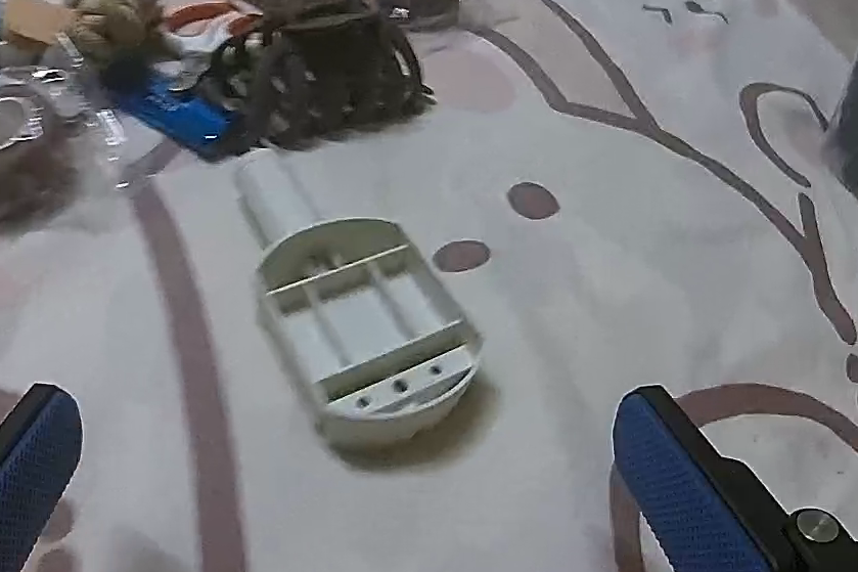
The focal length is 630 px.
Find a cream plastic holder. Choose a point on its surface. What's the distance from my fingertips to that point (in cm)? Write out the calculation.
Where the fingertips would meet: at (355, 384), depth ≈ 12.9 cm
Cream plastic holder: at (381, 352), depth ≈ 15.6 cm
Forward = object depth − fingertip depth = 15.6 − 12.9 = 2.7 cm
Right of the fingertips ≈ 0.7 cm
Down from the fingertips ≈ -0.1 cm
Distance = √(forward² + right² + down²) = √(2.7² + 0.7² + (-0.1)²) = 2.8 cm
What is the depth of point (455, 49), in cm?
31.0
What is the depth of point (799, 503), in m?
0.14
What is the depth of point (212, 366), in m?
0.17
